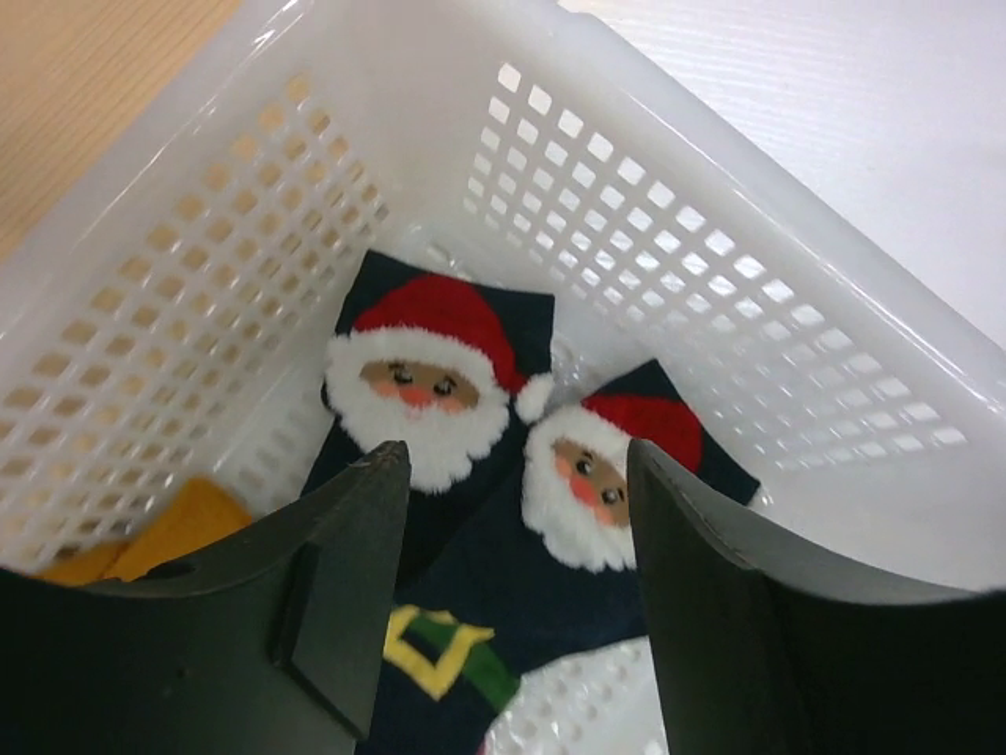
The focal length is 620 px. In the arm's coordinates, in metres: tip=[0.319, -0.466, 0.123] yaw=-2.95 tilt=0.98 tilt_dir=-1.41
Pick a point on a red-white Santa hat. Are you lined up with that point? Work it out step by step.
Red-white Santa hat: at (434, 321)
Where the gripper would land, going straight down: (508, 452)
Error right in the picture ~ -0.027 m
Error up in the picture ~ 0.048 m
Picture right, in the arm's axes = (cos(yaw), sin(yaw)) = (cos(-2.95), sin(-2.95)) = (-0.982, -0.190)
Picture up, in the arm's axes = (-sin(yaw), cos(yaw)) = (0.190, -0.982)
Move = error right * picture right + error up * picture up = -0.027 * (-0.982, -0.190) + 0.048 * (0.190, -0.982) = (0.036, -0.042) m
New position = tip + move = (0.319, -0.466) + (0.036, -0.042) = (0.355, -0.508) m
Length of the move = sqrt(0.036**2 + (-0.042)**2) = 0.055 m
Lined up (within 0.02 m)? 0.055 >= 0.02, so no
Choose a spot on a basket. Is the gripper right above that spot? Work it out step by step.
Basket: at (483, 140)
Where the gripper would land, going straight down: (508, 452)
Error right in the picture ~ -0.009 m
Error up in the picture ~ 0.096 m
Picture right, in the arm's axes = (cos(yaw), sin(yaw)) = (cos(-2.95), sin(-2.95)) = (-0.982, -0.190)
Picture up, in the arm's axes = (-sin(yaw), cos(yaw)) = (0.190, -0.982)
Move = error right * picture right + error up * picture up = -0.009 * (-0.982, -0.190) + 0.096 * (0.190, -0.982) = (0.027, -0.093) m
New position = tip + move = (0.319, -0.466) + (0.027, -0.093) = (0.346, -0.559) m
Length of the move = sqrt(0.027**2 + (-0.093)**2) = 0.097 m
Lined up (within 0.02 m)? 0.097 >= 0.02, so no
